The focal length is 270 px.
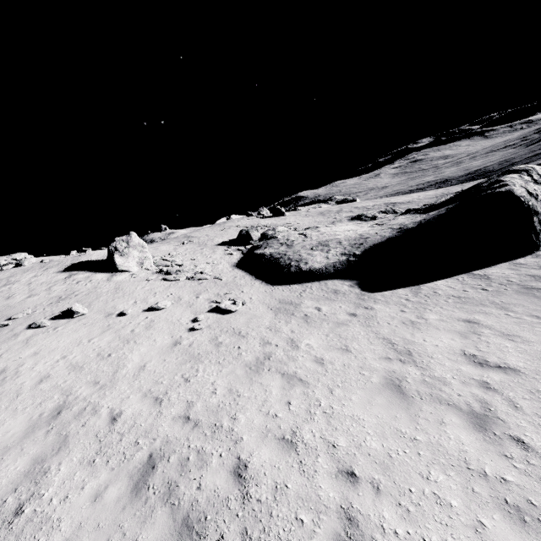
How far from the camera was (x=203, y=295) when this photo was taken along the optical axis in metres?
17.0

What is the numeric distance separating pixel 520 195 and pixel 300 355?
18.1 meters

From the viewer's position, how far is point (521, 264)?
15547mm

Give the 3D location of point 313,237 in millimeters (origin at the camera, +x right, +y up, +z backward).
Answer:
(3884, 2961, -24609)

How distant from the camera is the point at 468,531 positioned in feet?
12.1

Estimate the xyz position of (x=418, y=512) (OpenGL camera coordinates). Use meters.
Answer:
(2.19, -3.58, -4.00)

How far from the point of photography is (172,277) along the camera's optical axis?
20078 millimetres

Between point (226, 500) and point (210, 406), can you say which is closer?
point (226, 500)

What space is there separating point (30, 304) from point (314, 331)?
1707 cm

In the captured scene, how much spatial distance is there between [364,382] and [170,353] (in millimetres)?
7142

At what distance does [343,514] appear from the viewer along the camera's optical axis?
13.5ft

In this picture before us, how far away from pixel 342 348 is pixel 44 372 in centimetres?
1059

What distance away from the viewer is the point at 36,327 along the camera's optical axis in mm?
13297

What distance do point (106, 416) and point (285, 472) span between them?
17.4 ft

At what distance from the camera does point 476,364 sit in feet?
23.9

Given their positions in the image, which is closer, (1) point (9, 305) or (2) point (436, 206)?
(1) point (9, 305)

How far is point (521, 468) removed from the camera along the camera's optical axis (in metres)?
4.40

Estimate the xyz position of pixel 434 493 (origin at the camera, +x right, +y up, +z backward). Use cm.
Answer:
(256, -349, -424)

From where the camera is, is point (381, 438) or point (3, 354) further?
point (3, 354)

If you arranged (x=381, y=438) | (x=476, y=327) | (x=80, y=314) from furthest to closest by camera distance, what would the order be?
(x=80, y=314) > (x=476, y=327) > (x=381, y=438)

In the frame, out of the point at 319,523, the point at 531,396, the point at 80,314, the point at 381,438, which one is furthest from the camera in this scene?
the point at 80,314

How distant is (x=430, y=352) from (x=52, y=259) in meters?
33.3

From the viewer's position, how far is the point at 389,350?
8.62 m
